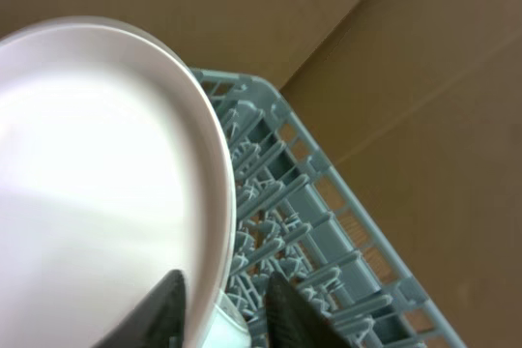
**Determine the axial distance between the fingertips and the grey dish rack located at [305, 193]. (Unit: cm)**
Estimated 29.6 cm.

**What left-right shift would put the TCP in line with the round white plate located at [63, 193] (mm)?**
Approximately 78 mm to the left.

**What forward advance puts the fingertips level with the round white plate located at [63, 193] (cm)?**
Looks like 6.1 cm.

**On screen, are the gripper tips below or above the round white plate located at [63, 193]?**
The gripper tips appear below the round white plate located at [63, 193] in the shot.

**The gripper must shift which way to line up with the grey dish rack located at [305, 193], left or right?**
Pretty sure it's right.

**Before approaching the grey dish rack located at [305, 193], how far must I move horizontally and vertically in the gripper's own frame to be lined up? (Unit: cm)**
Move the gripper 10.6 cm to the right and 12.7 cm down.

